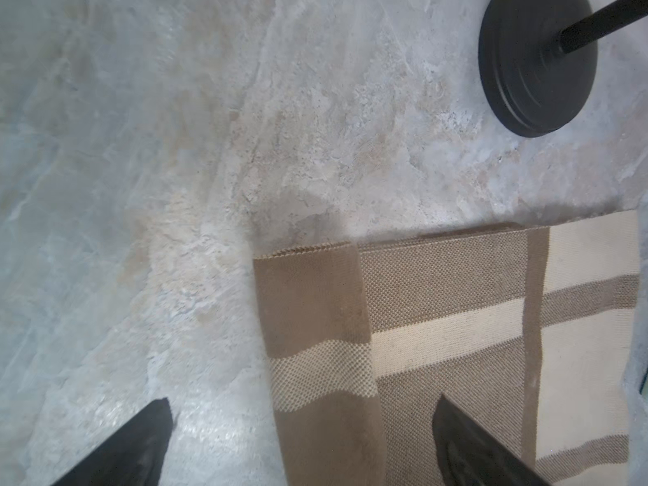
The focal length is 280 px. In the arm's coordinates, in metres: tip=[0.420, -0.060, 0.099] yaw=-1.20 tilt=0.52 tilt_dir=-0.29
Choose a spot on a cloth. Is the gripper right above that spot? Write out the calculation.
Cloth: at (488, 318)
Spot straight below the gripper: (267, 336)
Gap right in the picture ≈ 0.189 m
Gap up in the picture ≈ -0.014 m (as if seen from straight overhead; perspective puts the point's pixel above the landing spot)
Picture right, in the arm's axes = (cos(yaw), sin(yaw)) = (cos(-1.20), sin(-1.20)) = (0.362, -0.932)
Picture up, in the arm's axes = (-sin(yaw), cos(yaw)) = (0.932, 0.362)
Move = gap right · picture right + gap up · picture up = 0.189 · (0.362, -0.932) + (-0.014) · (0.932, 0.362) = (0.055, -0.181) m
Goal = tip + move = (0.420, -0.060) + (0.055, -0.181) = (0.475, -0.241) m
Length of the move = √(0.055² + (-0.181)²) = 0.189 m
Lined up (within 0.02 m)? 0.189 ≥ 0.02, so no
